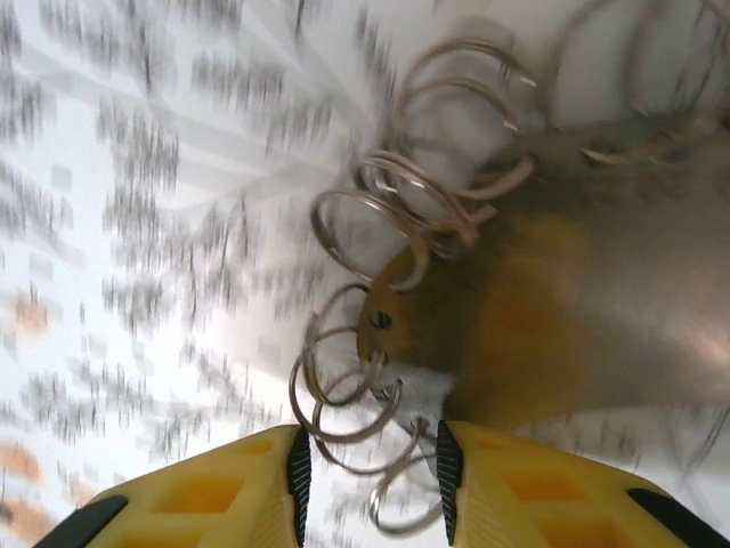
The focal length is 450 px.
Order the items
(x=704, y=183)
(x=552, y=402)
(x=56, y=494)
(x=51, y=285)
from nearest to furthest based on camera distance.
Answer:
1. (x=704, y=183)
2. (x=552, y=402)
3. (x=51, y=285)
4. (x=56, y=494)

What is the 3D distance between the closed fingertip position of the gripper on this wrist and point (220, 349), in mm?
42

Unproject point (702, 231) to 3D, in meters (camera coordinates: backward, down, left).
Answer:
(-0.069, -0.007, -0.053)

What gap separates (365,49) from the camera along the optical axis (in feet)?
0.23

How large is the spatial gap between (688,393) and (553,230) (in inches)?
1.62

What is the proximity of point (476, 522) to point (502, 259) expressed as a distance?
0.141 ft

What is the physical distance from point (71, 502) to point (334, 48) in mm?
173

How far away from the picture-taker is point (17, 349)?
125mm

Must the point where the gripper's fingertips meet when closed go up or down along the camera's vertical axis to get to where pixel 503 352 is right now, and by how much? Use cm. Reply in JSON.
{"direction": "up", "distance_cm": 2.0}

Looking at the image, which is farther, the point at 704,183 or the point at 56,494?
the point at 56,494

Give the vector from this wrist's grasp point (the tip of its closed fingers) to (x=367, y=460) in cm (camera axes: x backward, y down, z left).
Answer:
(-1.6, 1.0, 0.1)

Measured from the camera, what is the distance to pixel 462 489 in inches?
3.01

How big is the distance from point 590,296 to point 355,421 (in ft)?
0.19

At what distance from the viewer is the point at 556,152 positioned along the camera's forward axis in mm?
70

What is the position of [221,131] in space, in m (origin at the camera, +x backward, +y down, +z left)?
(-0.082, -0.026, 0.027)

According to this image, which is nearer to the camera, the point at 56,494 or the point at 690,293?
the point at 690,293

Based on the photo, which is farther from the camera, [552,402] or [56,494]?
[56,494]

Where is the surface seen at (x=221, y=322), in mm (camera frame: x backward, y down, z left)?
(-102, 11, 33)

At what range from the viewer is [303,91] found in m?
0.08

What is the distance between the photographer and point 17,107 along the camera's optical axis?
9.1cm

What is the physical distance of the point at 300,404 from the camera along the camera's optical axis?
10.7 centimetres

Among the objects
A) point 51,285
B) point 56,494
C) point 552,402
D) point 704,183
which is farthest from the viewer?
point 56,494

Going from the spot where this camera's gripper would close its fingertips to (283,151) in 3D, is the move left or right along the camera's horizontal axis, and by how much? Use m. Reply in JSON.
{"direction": "left", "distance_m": 0.017}

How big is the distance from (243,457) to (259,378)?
1.26 inches

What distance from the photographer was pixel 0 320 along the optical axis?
4.76 inches

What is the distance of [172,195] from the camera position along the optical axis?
91 mm

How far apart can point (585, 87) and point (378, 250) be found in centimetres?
4.3
